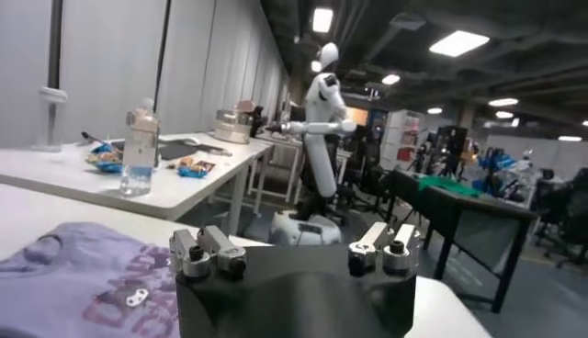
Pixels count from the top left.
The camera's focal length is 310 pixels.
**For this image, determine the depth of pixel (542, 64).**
~571 centimeters

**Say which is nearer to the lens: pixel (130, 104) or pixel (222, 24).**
Pixel (130, 104)

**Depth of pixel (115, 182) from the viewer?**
~79 centimeters

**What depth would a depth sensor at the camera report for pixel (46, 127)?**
~94 centimeters

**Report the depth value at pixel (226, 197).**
~349 centimeters

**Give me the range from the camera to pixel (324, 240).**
~223 centimeters

